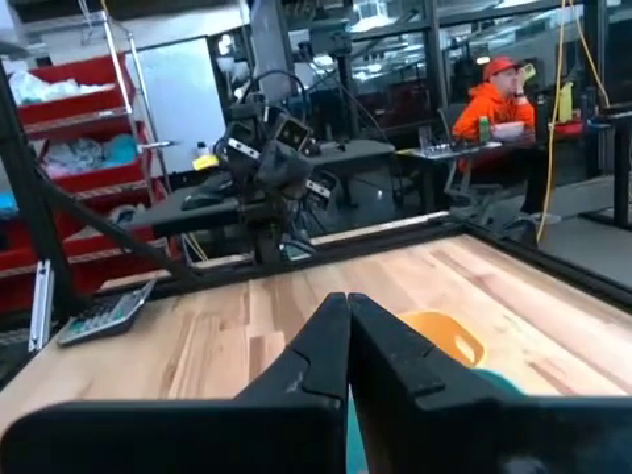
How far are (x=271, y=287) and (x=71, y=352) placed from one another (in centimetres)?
30.7

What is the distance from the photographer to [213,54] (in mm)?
3129

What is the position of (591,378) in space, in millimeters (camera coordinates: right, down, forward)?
(238, 122, 369)

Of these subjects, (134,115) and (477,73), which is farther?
(477,73)

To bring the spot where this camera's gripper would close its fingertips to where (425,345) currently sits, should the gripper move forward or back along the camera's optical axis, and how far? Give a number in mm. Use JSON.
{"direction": "back", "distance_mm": 34}

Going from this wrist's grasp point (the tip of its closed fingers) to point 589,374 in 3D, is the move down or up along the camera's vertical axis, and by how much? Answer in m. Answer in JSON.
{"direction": "down", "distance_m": 0.102}

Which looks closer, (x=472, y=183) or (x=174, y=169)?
(x=174, y=169)

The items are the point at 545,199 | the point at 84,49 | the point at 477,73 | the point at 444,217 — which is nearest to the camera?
the point at 444,217

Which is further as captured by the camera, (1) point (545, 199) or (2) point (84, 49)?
(1) point (545, 199)

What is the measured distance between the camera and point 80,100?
2196 millimetres

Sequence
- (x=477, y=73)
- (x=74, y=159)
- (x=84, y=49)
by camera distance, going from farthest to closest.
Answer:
(x=477, y=73) → (x=84, y=49) → (x=74, y=159)

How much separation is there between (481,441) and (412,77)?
13.321 ft

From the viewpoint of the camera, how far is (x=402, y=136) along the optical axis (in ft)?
12.04

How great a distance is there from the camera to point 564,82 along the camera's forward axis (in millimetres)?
2990

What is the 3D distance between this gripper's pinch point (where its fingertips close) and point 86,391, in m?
0.49

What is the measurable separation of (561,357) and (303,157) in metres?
0.40

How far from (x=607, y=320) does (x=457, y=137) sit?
2475 millimetres

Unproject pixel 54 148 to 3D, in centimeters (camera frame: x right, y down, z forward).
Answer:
(-143.5, -48.8, 232.6)

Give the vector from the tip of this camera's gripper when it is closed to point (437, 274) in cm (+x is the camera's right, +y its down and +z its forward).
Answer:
(17.3, 3.7, 53.8)

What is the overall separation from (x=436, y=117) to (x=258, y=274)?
3.17 metres

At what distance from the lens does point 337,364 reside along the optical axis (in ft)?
0.22

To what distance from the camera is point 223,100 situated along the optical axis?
3069mm

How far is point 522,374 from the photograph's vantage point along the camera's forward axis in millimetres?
391

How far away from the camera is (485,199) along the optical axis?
337.7 centimetres

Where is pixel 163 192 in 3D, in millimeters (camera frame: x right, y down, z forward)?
(-953, -277, 2674)

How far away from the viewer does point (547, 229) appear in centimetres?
335.0

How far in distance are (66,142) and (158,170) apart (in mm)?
518
